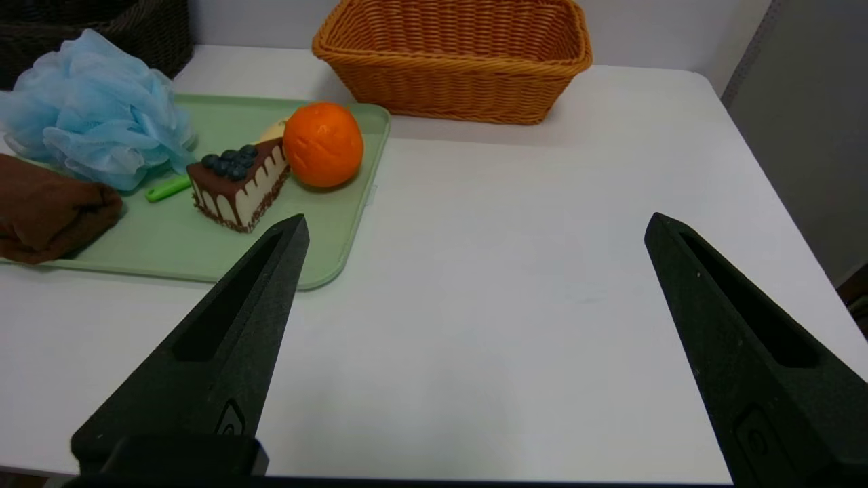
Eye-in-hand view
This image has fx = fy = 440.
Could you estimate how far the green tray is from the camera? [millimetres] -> Approximately 382 mm
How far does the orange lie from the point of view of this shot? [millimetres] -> Approximately 381 mm
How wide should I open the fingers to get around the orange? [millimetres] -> Approximately 69 mm
